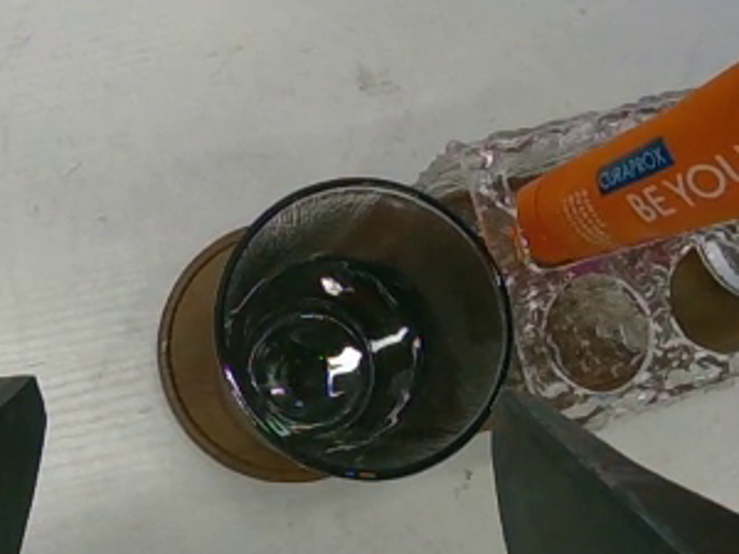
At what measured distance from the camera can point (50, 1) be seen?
1.299ft

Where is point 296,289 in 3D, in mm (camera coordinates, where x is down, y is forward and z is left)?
(4, 315, 24)

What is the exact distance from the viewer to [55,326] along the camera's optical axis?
0.372 m

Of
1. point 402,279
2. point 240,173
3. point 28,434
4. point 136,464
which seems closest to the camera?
point 28,434

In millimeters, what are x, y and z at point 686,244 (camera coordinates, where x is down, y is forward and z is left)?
(-10, 324, -103)

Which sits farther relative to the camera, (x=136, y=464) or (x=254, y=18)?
(x=254, y=18)

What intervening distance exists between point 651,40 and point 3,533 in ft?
1.330

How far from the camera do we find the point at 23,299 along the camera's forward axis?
37.1cm

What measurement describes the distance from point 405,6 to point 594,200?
0.624 feet

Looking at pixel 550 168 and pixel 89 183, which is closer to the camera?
pixel 550 168

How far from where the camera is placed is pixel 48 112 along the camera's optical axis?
387 millimetres

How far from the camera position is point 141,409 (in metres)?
0.374

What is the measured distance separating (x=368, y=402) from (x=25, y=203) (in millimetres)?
164

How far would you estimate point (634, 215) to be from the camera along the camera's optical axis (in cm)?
26.8

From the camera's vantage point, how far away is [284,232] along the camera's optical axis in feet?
0.906

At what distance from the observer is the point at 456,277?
0.285m

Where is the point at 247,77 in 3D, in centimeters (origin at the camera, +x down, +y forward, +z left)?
(-8.5, 41.1, 5.2)

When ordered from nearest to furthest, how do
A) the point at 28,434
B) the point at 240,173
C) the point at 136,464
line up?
the point at 28,434 < the point at 136,464 < the point at 240,173

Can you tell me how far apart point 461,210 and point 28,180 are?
17.8 cm

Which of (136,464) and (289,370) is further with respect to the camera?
(136,464)

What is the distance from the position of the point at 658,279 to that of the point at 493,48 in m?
0.164

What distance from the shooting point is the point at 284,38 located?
1.372 feet
